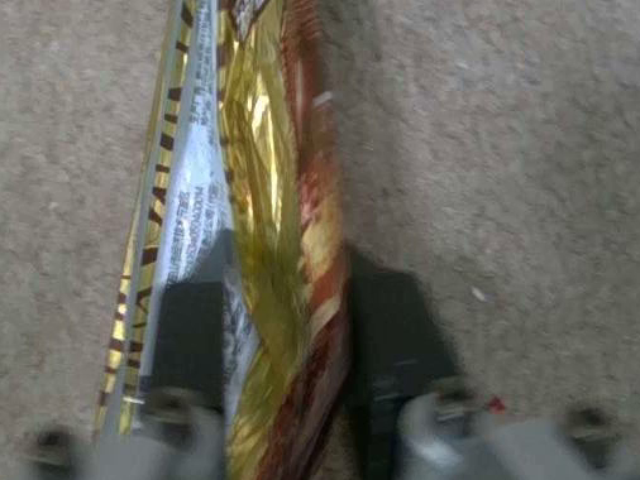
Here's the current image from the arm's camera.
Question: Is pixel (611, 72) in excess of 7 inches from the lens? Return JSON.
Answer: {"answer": false}

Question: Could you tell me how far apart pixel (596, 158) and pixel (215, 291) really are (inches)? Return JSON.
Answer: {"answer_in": 3.0}

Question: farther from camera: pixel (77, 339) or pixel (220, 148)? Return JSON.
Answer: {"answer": "pixel (77, 339)"}

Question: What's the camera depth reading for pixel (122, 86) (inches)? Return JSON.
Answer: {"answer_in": 5.9}

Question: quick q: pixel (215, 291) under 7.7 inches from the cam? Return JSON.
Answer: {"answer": true}

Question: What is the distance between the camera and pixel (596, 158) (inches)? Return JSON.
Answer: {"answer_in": 5.1}

